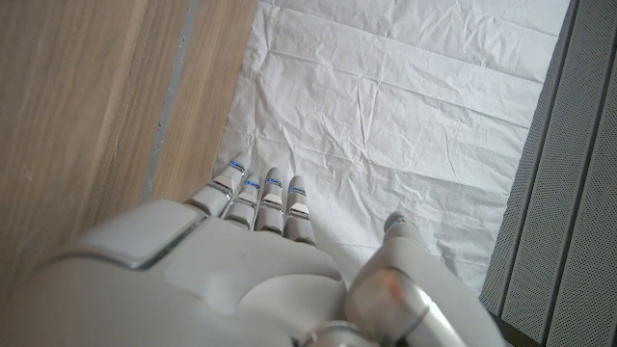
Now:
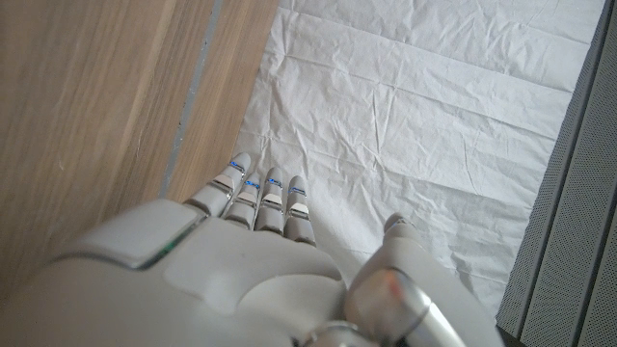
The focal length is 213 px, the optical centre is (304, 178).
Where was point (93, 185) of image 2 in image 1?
[67, 195]
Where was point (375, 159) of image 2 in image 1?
[361, 153]
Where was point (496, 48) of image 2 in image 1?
[473, 41]
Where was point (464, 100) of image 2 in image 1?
[444, 93]
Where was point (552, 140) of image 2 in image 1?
[526, 128]
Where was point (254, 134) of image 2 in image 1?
[239, 132]
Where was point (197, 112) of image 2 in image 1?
[177, 112]
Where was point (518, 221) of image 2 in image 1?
[497, 206]
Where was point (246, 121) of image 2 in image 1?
[230, 120]
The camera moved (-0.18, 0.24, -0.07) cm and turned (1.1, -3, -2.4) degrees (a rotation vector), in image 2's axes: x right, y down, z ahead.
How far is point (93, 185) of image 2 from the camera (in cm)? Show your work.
Match in image 1: (67, 195)
Lens distortion: small
With the camera's turn undone = (67, 195) rotated by (-1.1, 3, 2.4) degrees = (90, 189)
Disparity in y = 189 − 185 = 4 px, too small to triangulate
Depth ≈ 18.5 cm
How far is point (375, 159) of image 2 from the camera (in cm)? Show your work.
Match in image 1: (361, 153)
Lens distortion: small
With the camera's turn undone = (361, 153) rotated by (-1.1, 3, 2.4) degrees = (374, 159)
Disparity in x = 374 − 375 = -1 px, too small to triangulate
Depth ≈ 55.5 cm
